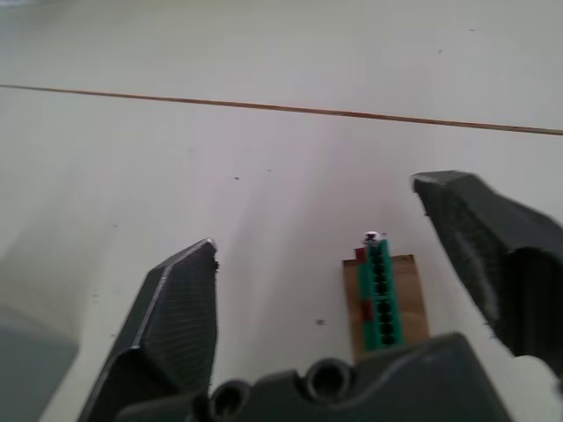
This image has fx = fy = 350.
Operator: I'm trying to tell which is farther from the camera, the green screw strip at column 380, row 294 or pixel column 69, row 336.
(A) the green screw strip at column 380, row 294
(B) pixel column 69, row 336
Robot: B
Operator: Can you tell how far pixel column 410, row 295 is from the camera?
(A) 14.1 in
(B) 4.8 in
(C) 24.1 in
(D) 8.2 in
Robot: B
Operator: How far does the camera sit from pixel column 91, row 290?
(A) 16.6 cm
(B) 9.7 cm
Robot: A
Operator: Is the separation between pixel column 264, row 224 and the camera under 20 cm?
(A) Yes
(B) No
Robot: A
